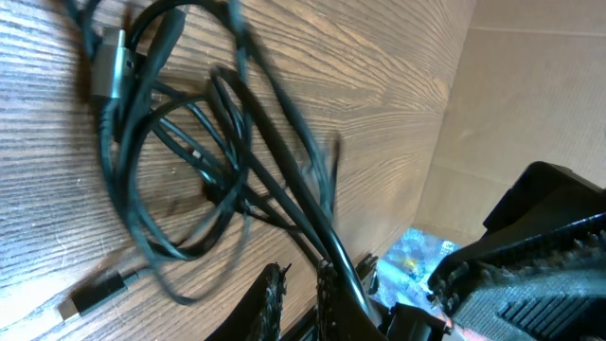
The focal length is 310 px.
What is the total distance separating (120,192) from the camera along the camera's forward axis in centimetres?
15.7

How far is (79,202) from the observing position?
0.145 metres

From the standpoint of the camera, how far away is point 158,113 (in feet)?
0.515

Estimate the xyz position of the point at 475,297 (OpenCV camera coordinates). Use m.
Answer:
(0.053, 0.039, 0.093)

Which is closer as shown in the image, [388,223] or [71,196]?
[71,196]

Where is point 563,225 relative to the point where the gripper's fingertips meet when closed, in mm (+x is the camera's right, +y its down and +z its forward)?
(93, -14, 13)

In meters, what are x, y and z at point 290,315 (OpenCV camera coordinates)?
(-0.018, 0.184, 0.390)

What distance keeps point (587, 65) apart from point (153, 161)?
3.072ft

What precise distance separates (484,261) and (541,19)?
0.902 metres

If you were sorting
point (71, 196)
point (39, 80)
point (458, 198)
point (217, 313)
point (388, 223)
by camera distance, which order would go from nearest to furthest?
1. point (39, 80)
2. point (71, 196)
3. point (217, 313)
4. point (388, 223)
5. point (458, 198)

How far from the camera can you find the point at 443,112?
2.800 feet

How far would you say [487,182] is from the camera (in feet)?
2.805

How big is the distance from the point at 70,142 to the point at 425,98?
25.15 inches

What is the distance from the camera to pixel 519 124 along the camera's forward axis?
0.790m

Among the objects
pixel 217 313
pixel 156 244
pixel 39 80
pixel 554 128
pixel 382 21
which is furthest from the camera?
pixel 554 128

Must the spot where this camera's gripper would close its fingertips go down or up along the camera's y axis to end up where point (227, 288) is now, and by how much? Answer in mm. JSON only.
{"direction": "down", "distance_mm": 67}

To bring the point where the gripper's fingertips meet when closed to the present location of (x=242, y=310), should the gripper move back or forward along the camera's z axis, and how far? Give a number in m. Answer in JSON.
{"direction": "back", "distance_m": 0.031}

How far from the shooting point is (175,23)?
15.1 cm

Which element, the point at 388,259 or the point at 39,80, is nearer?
the point at 39,80

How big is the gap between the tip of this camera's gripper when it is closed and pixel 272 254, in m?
0.222

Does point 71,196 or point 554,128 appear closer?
point 71,196

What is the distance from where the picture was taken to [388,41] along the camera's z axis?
1.294 feet

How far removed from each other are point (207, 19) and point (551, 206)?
7.41 inches

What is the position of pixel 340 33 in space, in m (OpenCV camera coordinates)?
(0.035, -0.131, 0.294)

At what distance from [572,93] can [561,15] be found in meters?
0.181

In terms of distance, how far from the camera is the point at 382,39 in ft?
1.233

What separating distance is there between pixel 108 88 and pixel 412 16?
43.3cm
